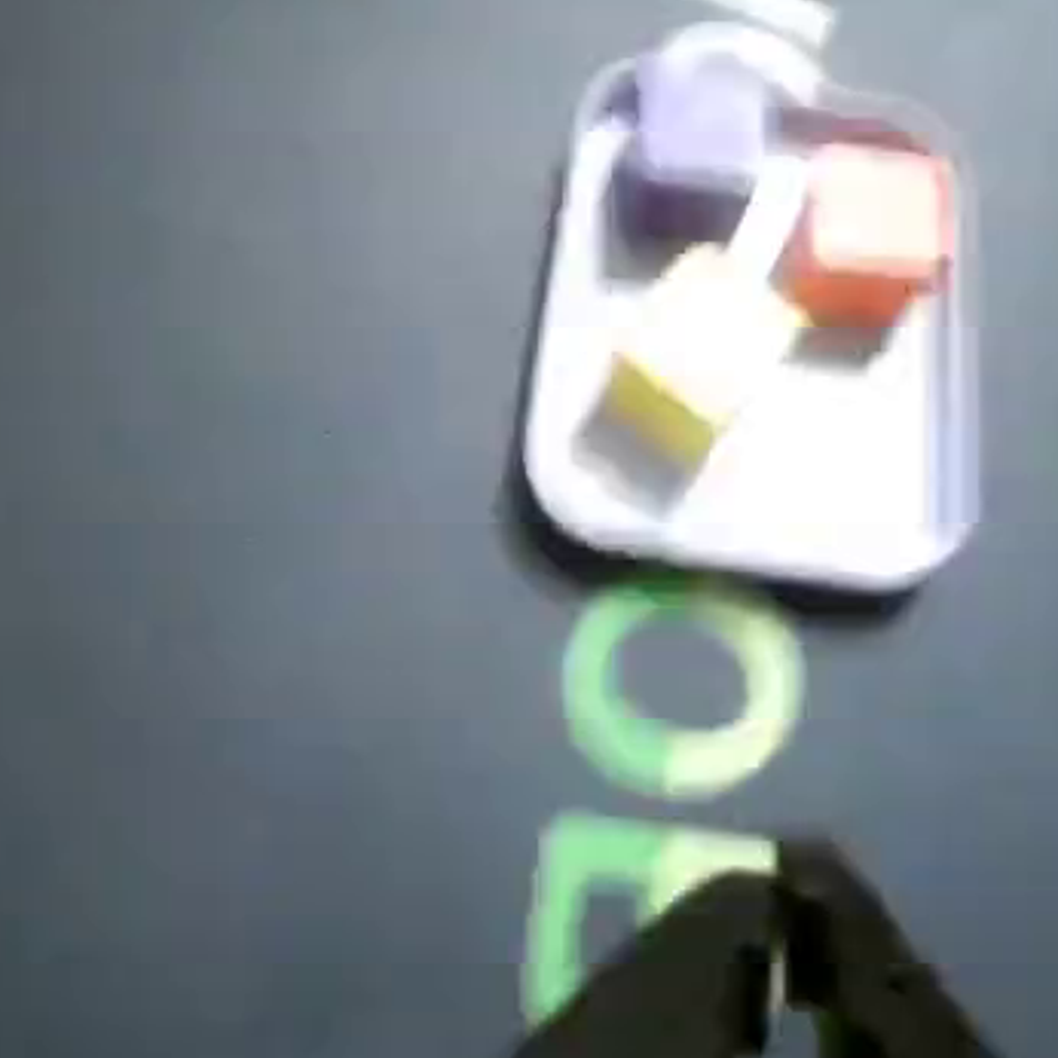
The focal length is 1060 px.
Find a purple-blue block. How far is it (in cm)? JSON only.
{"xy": [686, 178], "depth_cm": 18.1}
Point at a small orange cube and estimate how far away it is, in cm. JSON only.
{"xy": [876, 227], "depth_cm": 18.5}
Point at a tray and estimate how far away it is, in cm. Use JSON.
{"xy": [836, 484], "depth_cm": 19.2}
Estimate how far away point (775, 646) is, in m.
0.179
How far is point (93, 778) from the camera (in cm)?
14.5
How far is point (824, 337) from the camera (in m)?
0.201
